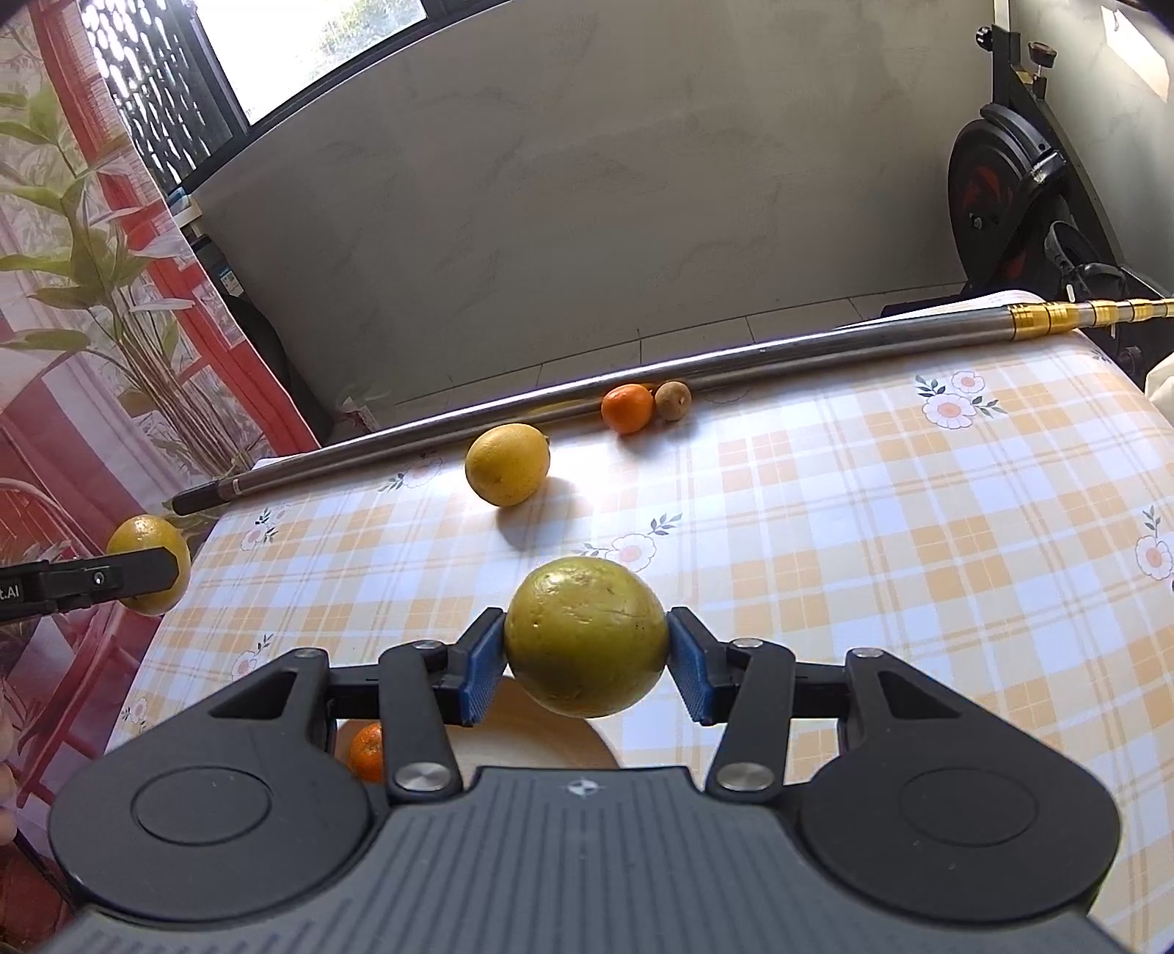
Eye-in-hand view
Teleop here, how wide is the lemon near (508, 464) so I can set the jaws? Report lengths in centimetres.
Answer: That'd be about 6.2 centimetres.
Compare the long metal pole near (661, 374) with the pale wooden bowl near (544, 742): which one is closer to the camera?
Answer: The nearer one is the pale wooden bowl.
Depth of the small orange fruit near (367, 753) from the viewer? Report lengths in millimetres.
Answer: Estimated at 242 millimetres.
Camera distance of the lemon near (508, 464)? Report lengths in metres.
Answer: 0.365 metres.
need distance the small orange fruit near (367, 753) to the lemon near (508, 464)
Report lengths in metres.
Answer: Around 0.204 metres.
